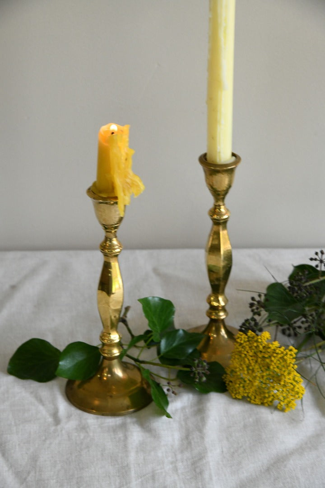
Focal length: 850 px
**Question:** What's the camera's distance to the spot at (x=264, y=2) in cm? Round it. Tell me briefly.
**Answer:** Depth: 91cm.

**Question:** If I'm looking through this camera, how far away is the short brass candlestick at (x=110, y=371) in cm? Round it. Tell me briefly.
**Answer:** The camera is 75cm from the short brass candlestick at (x=110, y=371).

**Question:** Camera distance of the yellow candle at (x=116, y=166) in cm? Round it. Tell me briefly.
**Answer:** The yellow candle at (x=116, y=166) sits about 67cm away.

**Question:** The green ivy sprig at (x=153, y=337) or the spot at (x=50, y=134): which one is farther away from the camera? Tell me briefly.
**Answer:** Probably the spot at (x=50, y=134).

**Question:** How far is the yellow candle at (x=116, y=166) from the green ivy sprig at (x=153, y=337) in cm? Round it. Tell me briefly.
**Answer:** approx 18cm

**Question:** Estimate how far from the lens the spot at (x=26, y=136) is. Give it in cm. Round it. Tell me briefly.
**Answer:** I'd estimate 96cm.

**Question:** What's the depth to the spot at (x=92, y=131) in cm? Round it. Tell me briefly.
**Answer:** 96cm, roughly.

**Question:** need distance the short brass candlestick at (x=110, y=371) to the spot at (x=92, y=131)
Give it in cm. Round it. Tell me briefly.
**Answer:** Roughly 32cm in a straight line.

